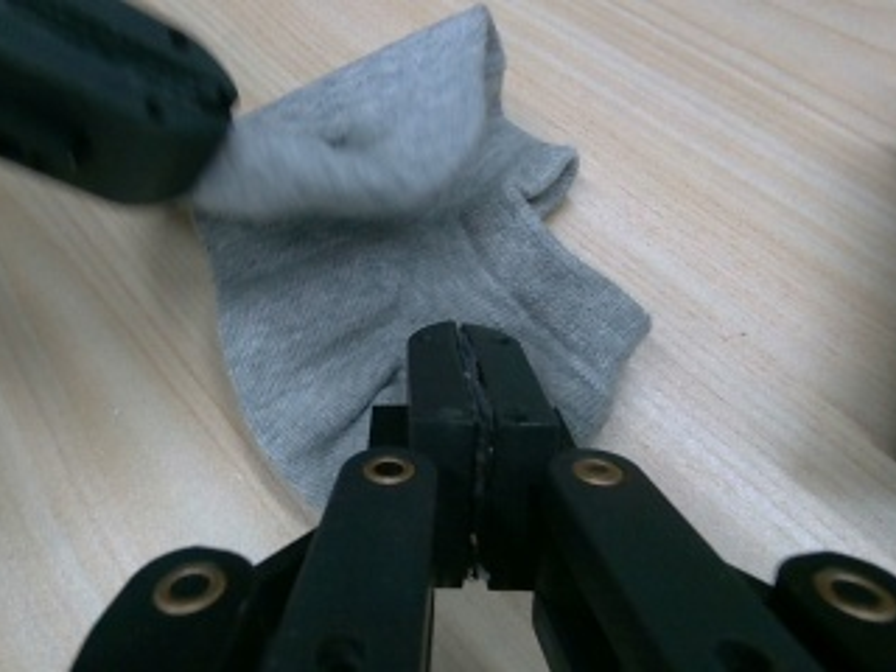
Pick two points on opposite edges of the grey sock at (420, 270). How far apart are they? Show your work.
Real span ~ 6.0 cm
Opposite edges: (228, 355), (541, 218)
Span in pixels = sqrt((541 - 228)**2 + (355 - 218)**2) = 342 px
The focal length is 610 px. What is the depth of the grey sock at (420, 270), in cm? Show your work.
Depth = focal length * real span / span in pixels = 610 * 6.0 / 342 = 10.7 cm
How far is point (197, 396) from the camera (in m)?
0.122
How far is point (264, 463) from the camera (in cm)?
10.9
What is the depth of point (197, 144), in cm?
9.2
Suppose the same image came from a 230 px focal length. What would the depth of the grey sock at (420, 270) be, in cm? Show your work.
Depth = focal length * real span / span in pixels = 230 * 6.0 / 342 = 4.0 cm
